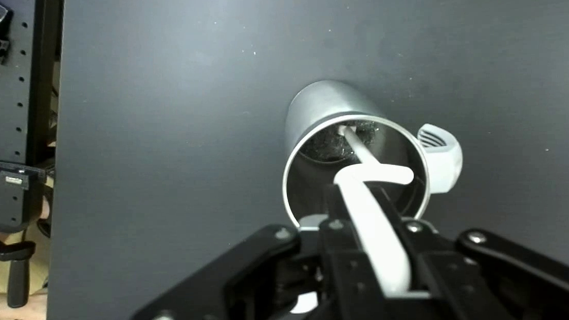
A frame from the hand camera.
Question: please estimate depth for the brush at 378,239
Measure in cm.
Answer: 12.2 cm

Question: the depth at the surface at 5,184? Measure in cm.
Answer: 43.4 cm

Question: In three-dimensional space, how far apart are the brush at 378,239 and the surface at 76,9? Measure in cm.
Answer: 43.3 cm

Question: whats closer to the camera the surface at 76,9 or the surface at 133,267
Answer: the surface at 76,9

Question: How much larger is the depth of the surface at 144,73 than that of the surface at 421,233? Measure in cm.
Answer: 30.6 cm

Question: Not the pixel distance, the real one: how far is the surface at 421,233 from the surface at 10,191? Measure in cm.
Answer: 51.8 cm

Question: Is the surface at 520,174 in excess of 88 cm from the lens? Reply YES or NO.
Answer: NO

